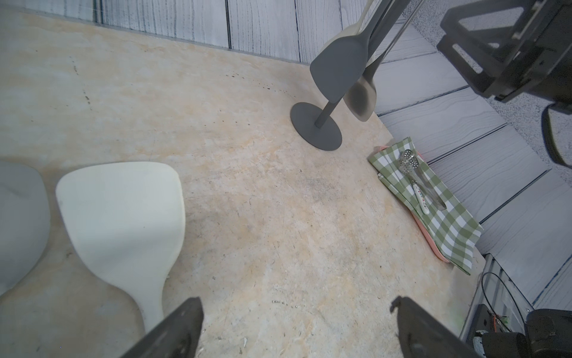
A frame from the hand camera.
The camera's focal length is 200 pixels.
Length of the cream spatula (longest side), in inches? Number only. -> 5.3
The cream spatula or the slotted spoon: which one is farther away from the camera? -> slotted spoon
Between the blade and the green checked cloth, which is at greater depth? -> green checked cloth
